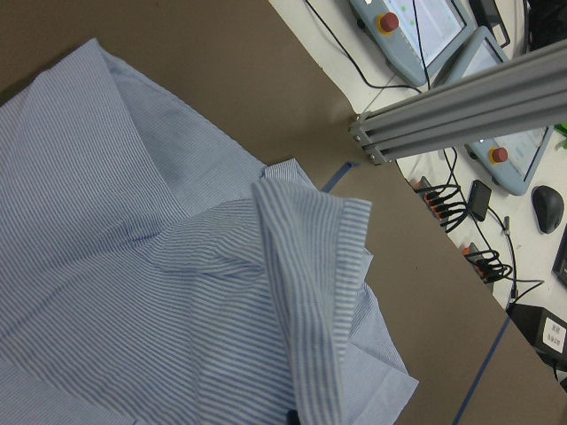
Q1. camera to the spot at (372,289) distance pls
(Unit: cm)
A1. 54.1 centimeters.

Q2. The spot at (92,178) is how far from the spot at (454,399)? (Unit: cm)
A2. 57.3 centimeters.

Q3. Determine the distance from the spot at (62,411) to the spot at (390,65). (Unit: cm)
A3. 67.7 centimeters.

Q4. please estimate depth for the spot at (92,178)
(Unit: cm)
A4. 37.8 centimeters.

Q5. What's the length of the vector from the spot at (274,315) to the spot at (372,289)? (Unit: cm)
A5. 37.8 centimeters.

